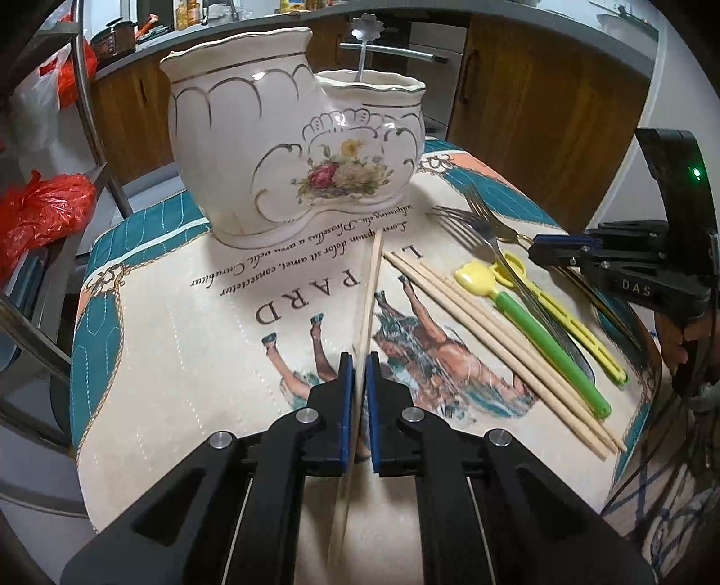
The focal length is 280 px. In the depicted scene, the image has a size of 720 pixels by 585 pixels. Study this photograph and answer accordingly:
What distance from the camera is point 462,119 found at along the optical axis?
20.76 inches

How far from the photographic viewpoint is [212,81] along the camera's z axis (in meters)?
0.082

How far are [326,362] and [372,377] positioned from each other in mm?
35

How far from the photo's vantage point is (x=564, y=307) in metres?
0.156

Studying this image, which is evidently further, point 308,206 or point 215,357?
point 308,206

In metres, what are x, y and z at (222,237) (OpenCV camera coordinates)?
(-0.091, -0.040, 0.171)

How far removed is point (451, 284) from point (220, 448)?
0.145 m

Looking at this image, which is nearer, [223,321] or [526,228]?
[223,321]

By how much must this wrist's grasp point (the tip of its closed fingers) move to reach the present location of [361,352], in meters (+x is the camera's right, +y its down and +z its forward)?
(0.003, -0.007, 0.002)

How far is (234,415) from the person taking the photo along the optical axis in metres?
0.109

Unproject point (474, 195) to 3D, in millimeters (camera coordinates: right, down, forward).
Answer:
(110, -94, 229)

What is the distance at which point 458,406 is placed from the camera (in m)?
0.117

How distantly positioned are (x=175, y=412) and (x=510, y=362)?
0.575 ft

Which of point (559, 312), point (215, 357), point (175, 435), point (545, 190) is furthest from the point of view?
point (545, 190)

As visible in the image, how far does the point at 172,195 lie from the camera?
0.203m

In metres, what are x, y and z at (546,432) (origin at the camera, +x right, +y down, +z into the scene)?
(0.100, 0.072, 0.107)

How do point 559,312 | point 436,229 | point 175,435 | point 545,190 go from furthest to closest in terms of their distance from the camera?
point 545,190 > point 436,229 > point 559,312 > point 175,435

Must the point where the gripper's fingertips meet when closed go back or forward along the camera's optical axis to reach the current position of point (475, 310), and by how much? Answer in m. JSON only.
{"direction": "forward", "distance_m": 0.020}

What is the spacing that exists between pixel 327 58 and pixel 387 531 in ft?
4.465

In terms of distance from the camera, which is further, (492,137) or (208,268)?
(492,137)

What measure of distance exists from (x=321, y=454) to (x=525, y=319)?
0.445 feet

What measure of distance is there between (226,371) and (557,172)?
58.2 cm

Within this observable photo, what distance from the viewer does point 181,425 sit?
101 millimetres

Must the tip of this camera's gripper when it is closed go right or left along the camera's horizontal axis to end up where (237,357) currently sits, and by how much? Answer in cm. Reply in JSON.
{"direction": "left", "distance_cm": 5.9}

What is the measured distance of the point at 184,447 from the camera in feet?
0.312

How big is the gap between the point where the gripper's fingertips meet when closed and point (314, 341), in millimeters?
24

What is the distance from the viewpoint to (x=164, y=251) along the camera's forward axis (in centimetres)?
16.5
